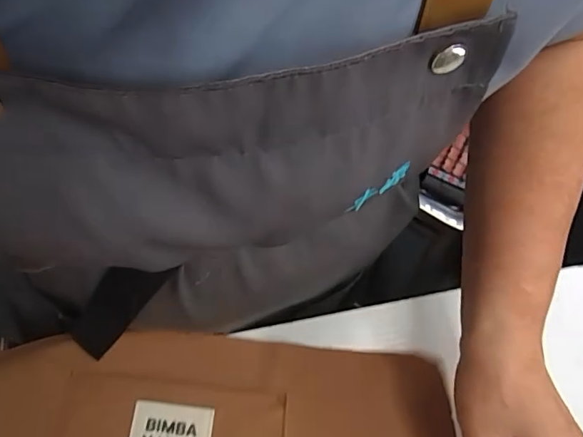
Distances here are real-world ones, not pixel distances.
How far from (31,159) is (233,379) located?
9.90 inches

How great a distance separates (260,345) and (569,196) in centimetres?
24.4

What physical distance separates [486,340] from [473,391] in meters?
0.031

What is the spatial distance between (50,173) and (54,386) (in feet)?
0.823

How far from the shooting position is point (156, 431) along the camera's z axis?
13.84 inches

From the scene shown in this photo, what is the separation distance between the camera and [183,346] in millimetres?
378

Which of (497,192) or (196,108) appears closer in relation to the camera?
(196,108)

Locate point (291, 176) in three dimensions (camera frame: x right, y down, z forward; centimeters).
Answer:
(0.0, -1.7, 19.2)

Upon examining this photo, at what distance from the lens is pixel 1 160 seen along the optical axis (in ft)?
0.558

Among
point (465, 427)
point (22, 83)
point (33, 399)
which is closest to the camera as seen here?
point (22, 83)

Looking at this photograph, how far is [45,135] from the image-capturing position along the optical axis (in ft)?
0.552

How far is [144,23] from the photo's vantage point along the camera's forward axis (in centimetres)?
15.7

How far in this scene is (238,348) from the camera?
381 mm

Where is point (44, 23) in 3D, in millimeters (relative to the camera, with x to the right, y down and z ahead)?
(-86, -67, 158)

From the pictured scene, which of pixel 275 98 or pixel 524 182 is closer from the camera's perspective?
pixel 275 98

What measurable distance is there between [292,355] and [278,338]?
0.018 meters

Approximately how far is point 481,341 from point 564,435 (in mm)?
63

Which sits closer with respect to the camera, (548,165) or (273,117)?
(273,117)

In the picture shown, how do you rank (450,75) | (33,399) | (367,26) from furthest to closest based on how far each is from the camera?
(33,399) → (450,75) → (367,26)

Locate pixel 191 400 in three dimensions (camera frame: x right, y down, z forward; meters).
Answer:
(-0.077, 0.138, 0.363)

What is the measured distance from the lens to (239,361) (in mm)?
376

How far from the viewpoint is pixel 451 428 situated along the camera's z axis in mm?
342

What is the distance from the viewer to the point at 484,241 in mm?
312
